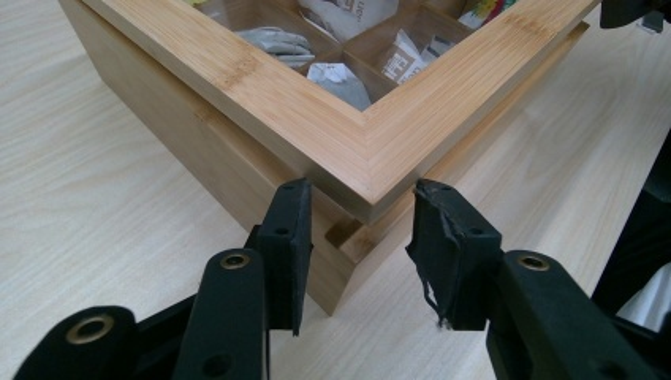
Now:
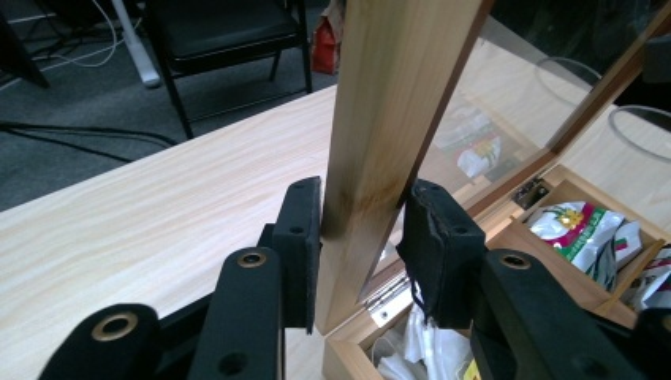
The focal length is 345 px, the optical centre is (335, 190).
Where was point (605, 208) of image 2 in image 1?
out of view
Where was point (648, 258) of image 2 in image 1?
out of view
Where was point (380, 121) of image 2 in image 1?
moved
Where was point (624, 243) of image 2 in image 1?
out of view
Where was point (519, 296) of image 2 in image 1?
on the gripper
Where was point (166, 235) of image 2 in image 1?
out of view
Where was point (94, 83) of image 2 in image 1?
out of view
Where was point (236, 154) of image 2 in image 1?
out of view
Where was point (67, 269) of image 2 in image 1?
out of view
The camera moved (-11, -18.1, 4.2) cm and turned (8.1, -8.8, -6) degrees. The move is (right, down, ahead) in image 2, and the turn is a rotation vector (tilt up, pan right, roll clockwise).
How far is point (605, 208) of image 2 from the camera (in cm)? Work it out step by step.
In image 1: out of view, so can't triangulate
Depth ≈ 24.5 cm
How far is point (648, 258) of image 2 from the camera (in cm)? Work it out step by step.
In image 1: out of view, so can't triangulate
Depth ≈ 21.5 cm
